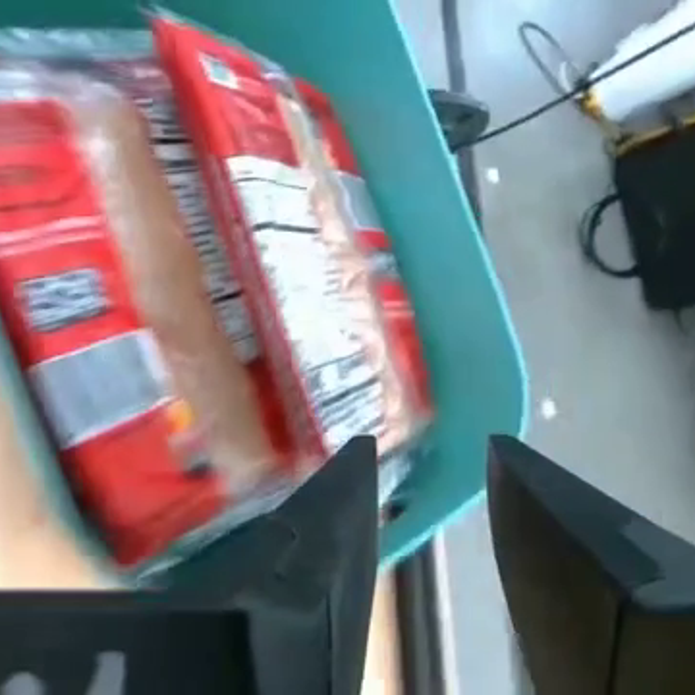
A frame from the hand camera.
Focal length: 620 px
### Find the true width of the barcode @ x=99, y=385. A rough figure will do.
3 centimetres

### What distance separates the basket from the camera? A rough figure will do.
29 centimetres

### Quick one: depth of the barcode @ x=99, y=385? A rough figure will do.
20 centimetres

